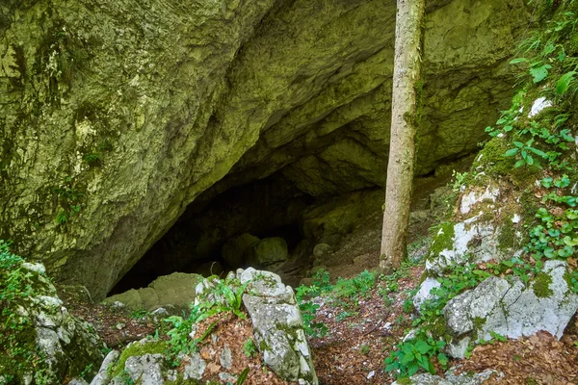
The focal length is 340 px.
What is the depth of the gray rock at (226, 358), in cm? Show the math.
Endpoints: (225, 343), (225, 369)
True size ~ 19.8 cm
Apparent size = 369 - 343 = 26 px
Distance = focal length * true size / apparent size = 340 * 19.8 / 26 = 258.9 cm
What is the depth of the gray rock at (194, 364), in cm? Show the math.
Endpoints: (197, 352), (197, 380)
True size ~ 21.0 cm
Apparent size = 380 - 352 = 28 px
Distance = focal length * true size / apparent size = 340 * 21.0 / 28 = 255.0 cm
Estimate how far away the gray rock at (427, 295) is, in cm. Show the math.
Endpoints: (438, 281), (413, 306)
True size ~ 32.1 cm
Apparent size = sqrt((438 - 413)**2 + (306 - 281)**2) = 35 px
Distance = focal length * true size / apparent size = 340 * 32.1 / 35 = 311.8 cm
